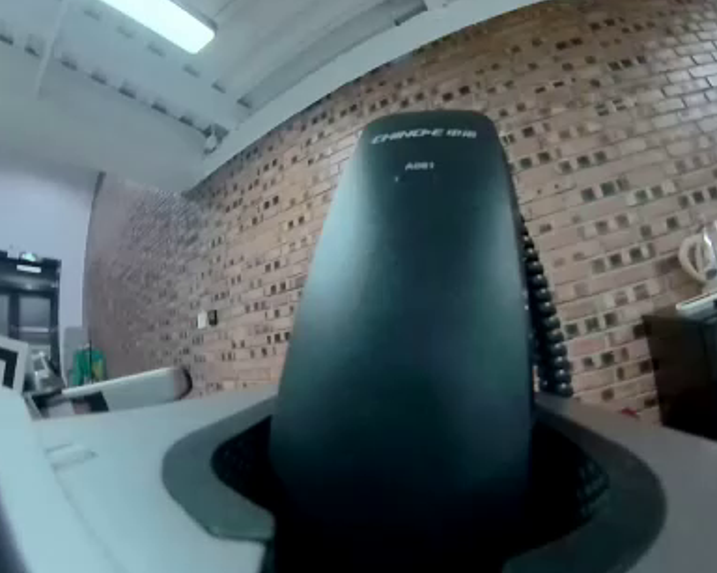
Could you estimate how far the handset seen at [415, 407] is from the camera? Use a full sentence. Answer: In camera coordinates, the handset seen at [415, 407] has a depth of 6.9cm.
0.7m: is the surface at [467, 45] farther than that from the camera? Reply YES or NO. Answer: YES
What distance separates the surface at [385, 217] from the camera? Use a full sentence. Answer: In camera coordinates, the surface at [385, 217] has a depth of 9.1cm.
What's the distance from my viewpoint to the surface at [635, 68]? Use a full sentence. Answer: The surface at [635, 68] lies at roughly 61.1cm from the camera.
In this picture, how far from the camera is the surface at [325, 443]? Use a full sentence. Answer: From where the picture was taken, the surface at [325, 443] is about 7.2cm away.
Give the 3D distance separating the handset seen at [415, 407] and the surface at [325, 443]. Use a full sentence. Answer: The direct distance between the handset seen at [415, 407] and the surface at [325, 443] works out to 2.5cm.
